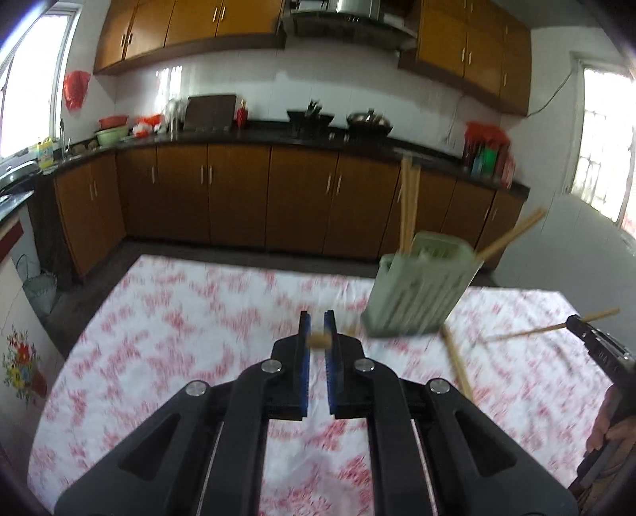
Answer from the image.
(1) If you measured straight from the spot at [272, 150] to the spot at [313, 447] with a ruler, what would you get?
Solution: 4.3 ft
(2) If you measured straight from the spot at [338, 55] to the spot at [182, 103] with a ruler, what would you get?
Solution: 4.1 ft
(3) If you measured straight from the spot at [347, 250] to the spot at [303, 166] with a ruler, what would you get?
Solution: 2.0 ft
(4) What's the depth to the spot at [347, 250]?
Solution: 5.2 ft
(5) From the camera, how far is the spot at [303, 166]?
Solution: 4.2 ft
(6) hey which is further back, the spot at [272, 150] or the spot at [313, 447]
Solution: the spot at [272, 150]
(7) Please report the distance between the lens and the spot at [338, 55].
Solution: 4.4 ft
